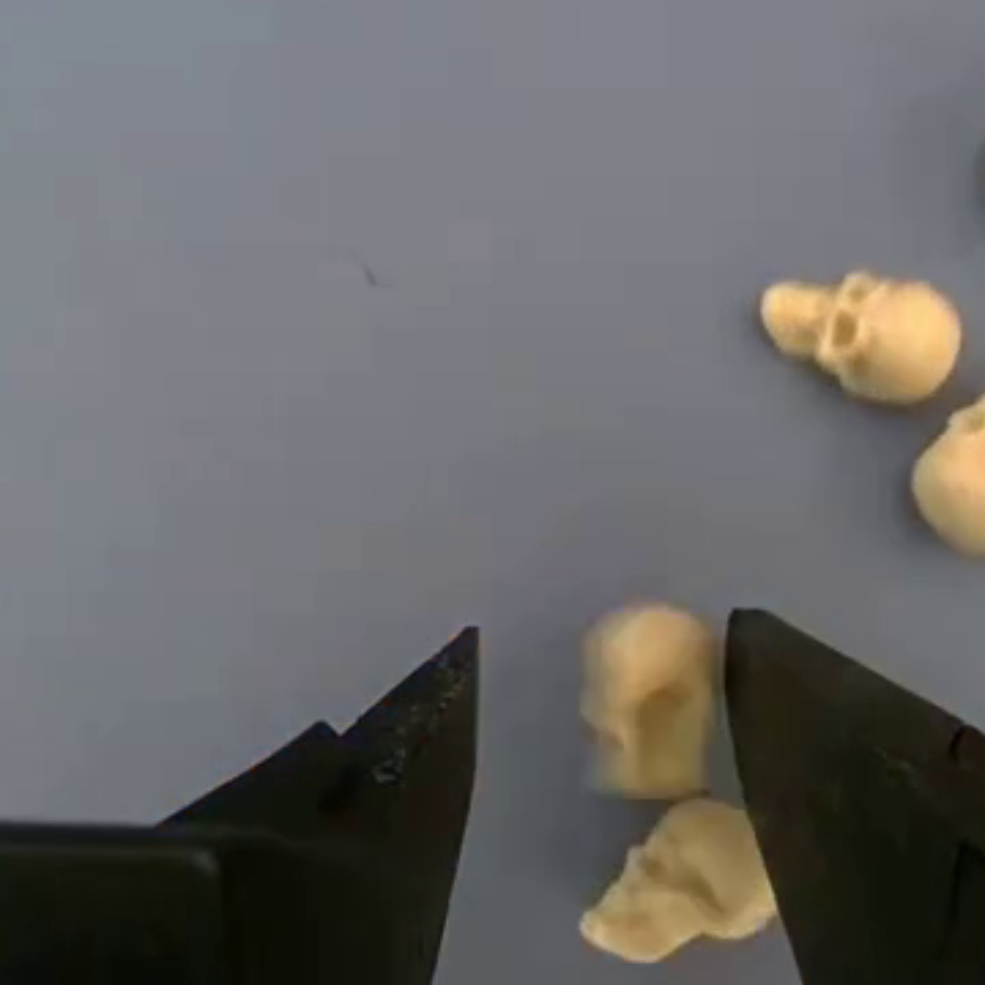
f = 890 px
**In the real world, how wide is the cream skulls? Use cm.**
1.5cm.

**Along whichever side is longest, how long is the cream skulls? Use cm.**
2.5cm.

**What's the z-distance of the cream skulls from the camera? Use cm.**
11.2cm.

